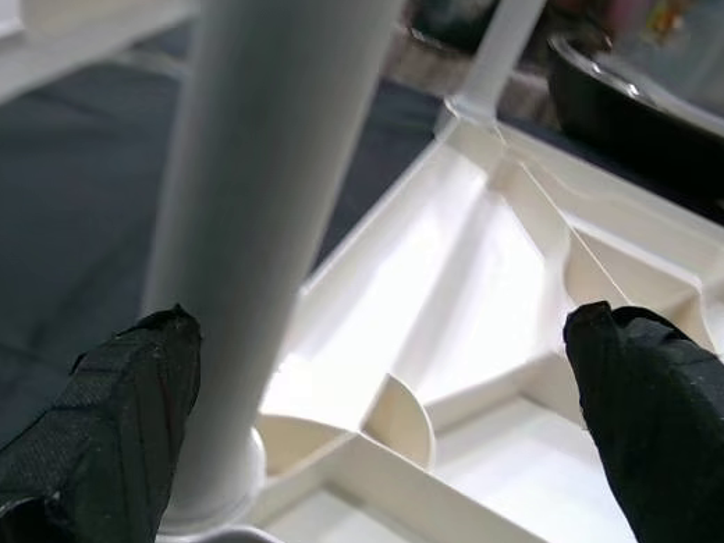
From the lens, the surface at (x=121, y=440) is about 69 millimeters away.
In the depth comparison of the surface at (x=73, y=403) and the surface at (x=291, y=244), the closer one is the surface at (x=73, y=403).
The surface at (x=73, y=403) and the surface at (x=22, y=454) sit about 9 millimeters from each other.
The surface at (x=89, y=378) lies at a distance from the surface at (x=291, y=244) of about 59 millimeters.
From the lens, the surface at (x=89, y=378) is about 74 millimeters away.
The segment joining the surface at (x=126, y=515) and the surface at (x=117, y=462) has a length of 7 millimeters.
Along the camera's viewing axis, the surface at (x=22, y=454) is 61 millimeters out.
